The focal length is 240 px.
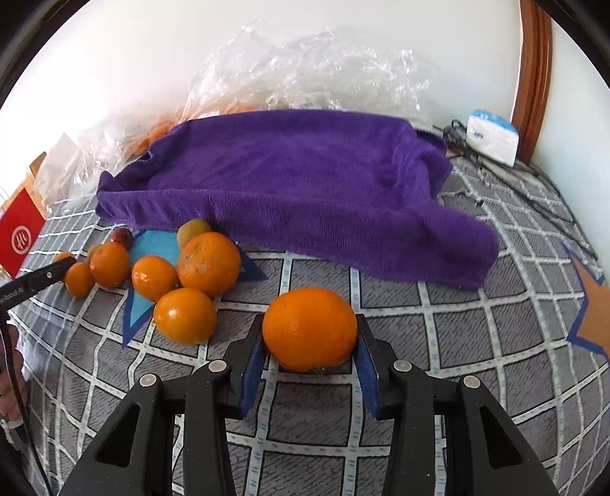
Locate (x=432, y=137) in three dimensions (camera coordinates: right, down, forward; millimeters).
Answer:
(157, -140, 242)

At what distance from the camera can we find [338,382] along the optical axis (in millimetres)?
101

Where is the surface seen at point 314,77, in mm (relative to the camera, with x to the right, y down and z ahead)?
(14, -279, 318)

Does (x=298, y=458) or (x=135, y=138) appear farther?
(x=135, y=138)

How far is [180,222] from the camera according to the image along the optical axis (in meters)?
0.18

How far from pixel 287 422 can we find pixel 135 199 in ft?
0.70

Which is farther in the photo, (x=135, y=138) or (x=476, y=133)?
(x=135, y=138)

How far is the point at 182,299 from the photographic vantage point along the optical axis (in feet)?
0.36

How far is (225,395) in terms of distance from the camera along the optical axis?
0.203 ft

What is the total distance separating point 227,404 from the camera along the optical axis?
58 millimetres

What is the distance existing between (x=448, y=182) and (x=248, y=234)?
19.8 cm

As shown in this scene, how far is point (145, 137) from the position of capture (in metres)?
0.33

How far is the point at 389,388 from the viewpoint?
0.06 meters

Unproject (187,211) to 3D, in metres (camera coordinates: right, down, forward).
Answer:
(-0.091, -0.029, 0.168)

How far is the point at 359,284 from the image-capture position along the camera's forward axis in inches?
5.51

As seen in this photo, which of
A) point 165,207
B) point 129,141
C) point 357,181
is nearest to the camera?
point 165,207

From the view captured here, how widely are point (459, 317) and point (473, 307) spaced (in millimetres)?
13

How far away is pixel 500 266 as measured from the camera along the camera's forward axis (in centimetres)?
13.0

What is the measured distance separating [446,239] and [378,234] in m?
0.04

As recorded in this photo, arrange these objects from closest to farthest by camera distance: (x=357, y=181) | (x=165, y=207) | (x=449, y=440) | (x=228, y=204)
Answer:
1. (x=449, y=440)
2. (x=228, y=204)
3. (x=165, y=207)
4. (x=357, y=181)

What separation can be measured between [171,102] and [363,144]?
0.45m

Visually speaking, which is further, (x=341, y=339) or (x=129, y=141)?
(x=129, y=141)

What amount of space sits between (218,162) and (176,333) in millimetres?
214
